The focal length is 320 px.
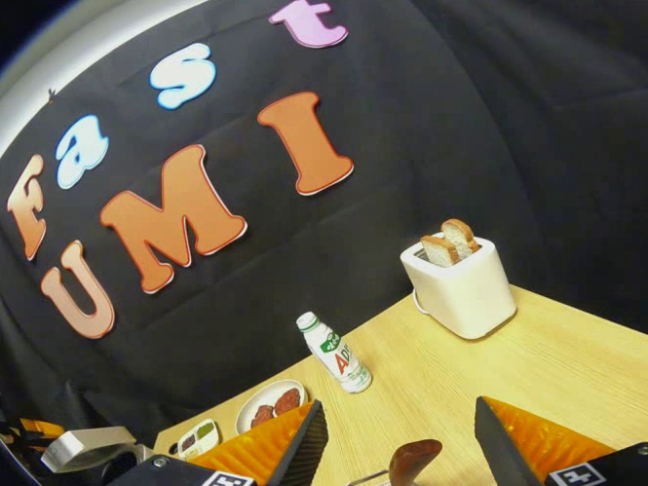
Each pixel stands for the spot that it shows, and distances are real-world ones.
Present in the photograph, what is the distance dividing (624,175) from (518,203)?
0.395 metres

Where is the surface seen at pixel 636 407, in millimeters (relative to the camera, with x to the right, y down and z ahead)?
(309, 193, 147)

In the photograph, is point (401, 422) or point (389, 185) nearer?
point (401, 422)

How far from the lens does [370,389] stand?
496 millimetres

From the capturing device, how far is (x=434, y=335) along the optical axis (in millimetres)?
542

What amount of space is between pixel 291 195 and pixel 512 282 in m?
0.751

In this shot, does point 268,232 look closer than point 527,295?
No

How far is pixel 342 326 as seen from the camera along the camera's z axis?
86.1 cm

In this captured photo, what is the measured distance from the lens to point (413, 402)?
0.402m

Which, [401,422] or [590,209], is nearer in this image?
[401,422]

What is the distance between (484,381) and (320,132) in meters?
0.741

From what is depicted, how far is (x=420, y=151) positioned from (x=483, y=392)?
70.3cm

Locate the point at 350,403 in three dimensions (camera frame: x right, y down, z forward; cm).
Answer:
(3.3, 32.5, 48.8)

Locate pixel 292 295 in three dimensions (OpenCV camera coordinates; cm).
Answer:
(-8.8, 15.9, 83.2)

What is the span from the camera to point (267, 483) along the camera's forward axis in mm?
70

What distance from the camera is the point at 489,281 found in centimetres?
42.0

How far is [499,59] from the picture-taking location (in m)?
0.606

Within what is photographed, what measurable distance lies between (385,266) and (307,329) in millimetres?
410

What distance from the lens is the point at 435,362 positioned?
0.465 meters

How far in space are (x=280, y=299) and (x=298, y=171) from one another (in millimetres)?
385

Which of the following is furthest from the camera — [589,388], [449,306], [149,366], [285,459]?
[149,366]

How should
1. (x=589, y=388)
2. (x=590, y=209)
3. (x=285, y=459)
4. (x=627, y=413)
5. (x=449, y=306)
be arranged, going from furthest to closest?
(x=590, y=209), (x=449, y=306), (x=589, y=388), (x=627, y=413), (x=285, y=459)

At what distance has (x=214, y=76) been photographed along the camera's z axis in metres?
0.722
